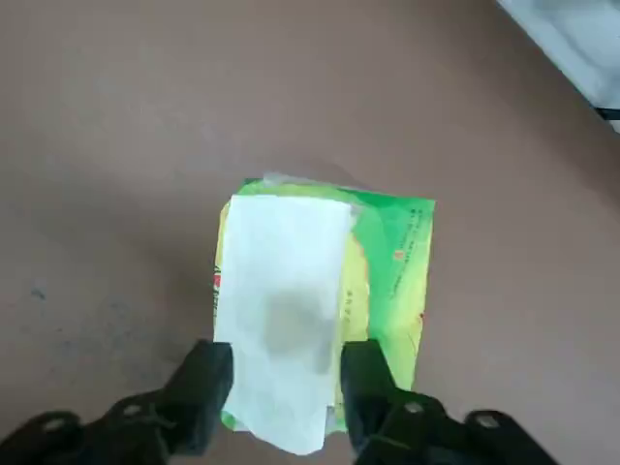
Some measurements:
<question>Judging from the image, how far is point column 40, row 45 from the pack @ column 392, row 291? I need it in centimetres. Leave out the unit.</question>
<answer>23.0</answer>
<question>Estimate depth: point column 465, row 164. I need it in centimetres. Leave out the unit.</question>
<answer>25.9</answer>
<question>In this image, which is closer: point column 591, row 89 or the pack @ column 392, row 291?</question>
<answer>pack @ column 392, row 291</answer>
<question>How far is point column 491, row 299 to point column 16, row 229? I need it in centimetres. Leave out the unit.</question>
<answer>30.4</answer>
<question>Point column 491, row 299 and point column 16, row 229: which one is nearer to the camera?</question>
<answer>point column 16, row 229</answer>
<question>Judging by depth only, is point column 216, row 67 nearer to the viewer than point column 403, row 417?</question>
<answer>No.</answer>
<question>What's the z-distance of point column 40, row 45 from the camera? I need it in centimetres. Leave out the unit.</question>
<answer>19.8</answer>
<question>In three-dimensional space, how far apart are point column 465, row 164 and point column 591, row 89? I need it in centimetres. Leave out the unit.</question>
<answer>13.0</answer>
